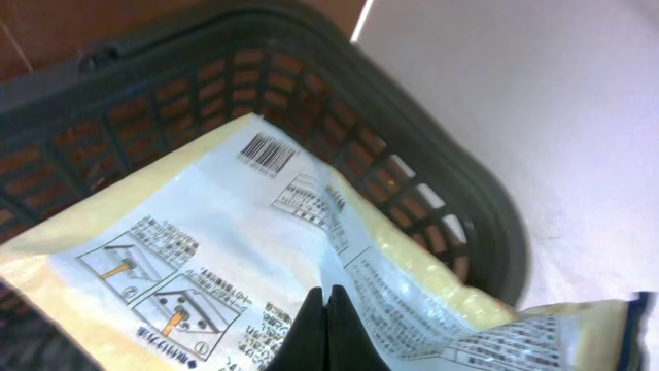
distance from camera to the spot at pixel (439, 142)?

About 28.8 cm.

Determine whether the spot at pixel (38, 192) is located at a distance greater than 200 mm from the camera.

Yes.

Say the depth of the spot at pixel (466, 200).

About 28.0 cm.

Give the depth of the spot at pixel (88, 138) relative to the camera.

About 24.2 cm.

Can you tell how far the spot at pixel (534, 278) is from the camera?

About 50.9 cm.

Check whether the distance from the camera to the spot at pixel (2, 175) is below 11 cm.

No.

